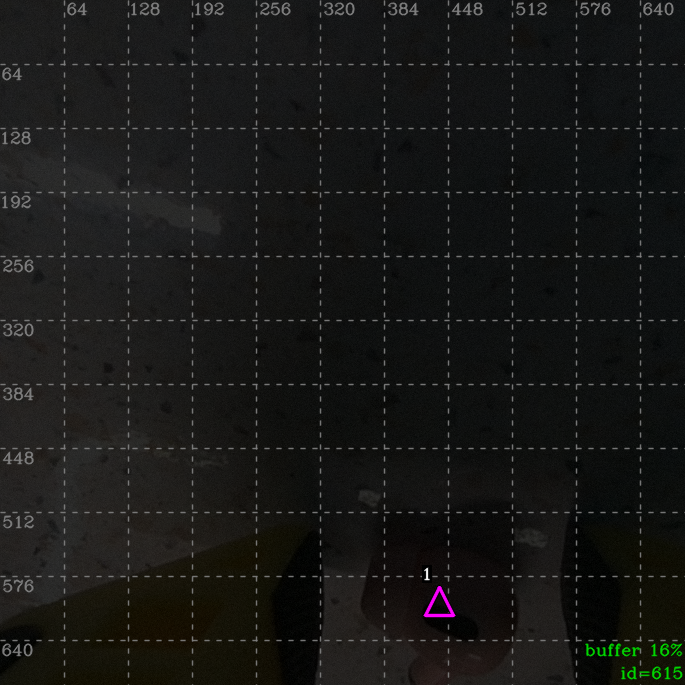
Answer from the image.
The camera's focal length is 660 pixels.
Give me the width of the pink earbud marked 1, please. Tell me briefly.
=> That'd be about 0.6 inches.
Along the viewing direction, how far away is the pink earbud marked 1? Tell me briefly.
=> About 3.3 inches.
